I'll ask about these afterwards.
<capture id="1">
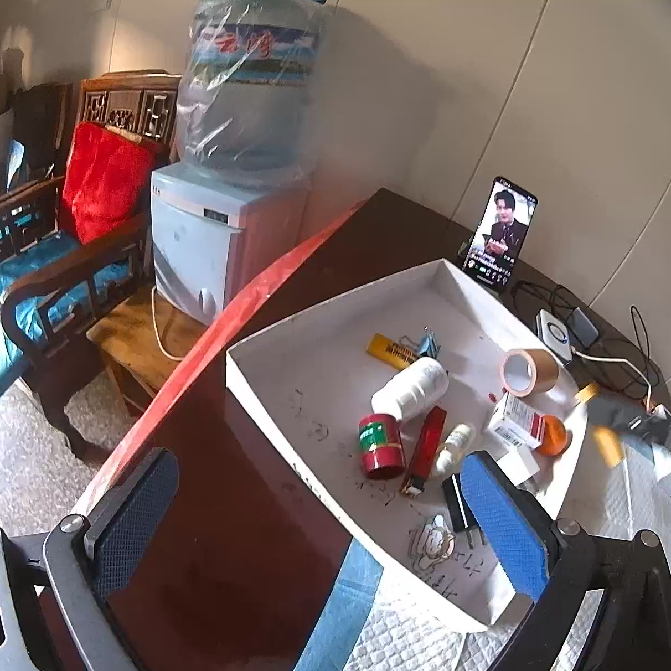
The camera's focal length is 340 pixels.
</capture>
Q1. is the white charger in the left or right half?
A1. Right

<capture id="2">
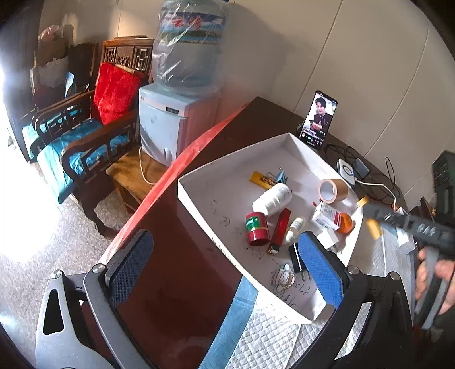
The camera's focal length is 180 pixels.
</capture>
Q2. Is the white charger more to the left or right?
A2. Right

